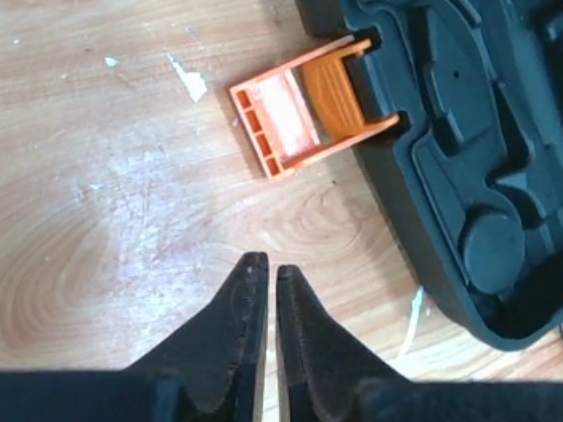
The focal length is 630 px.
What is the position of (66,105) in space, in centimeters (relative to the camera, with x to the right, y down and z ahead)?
(-6.6, -3.3, 19.1)

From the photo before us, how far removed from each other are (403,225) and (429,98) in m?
0.050

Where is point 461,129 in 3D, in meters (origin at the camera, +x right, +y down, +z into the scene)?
(0.070, -0.032, 0.246)

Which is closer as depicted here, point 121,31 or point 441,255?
point 121,31

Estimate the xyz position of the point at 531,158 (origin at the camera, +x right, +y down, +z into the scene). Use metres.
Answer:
(0.108, -0.023, 0.271)

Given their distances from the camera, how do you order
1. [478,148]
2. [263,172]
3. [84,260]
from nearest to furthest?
[84,260] → [263,172] → [478,148]

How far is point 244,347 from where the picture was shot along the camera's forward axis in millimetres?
91

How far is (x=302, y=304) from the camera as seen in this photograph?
11.1 cm

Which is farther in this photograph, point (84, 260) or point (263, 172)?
point (263, 172)

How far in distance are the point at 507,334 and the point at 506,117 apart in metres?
0.091

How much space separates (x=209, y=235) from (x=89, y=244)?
41 millimetres

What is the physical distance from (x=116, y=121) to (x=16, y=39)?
3.8 centimetres

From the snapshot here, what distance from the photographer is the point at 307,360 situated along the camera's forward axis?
8.6 centimetres

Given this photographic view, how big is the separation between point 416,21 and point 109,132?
0.121 m

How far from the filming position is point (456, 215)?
9.46 inches

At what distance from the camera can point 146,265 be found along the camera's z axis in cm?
20.6

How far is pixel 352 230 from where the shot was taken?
249 millimetres

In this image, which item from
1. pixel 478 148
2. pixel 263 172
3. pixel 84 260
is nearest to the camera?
pixel 84 260

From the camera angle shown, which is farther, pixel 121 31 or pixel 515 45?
pixel 515 45

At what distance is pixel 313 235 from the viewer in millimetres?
240

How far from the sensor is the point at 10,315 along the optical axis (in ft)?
0.607

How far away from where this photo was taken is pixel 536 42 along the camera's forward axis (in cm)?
27.4
